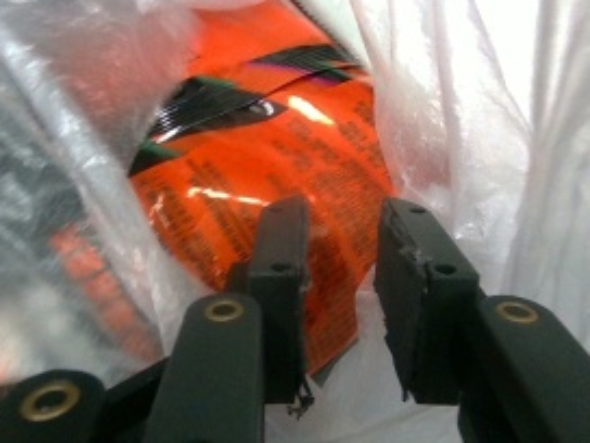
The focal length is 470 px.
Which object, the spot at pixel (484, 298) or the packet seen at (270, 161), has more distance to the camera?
packet seen at (270, 161)
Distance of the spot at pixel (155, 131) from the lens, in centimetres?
10.1
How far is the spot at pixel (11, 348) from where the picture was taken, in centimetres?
10.2
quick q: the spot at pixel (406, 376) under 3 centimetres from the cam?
no
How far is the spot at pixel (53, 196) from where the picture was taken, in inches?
4.3
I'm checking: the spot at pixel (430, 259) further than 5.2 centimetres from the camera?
yes
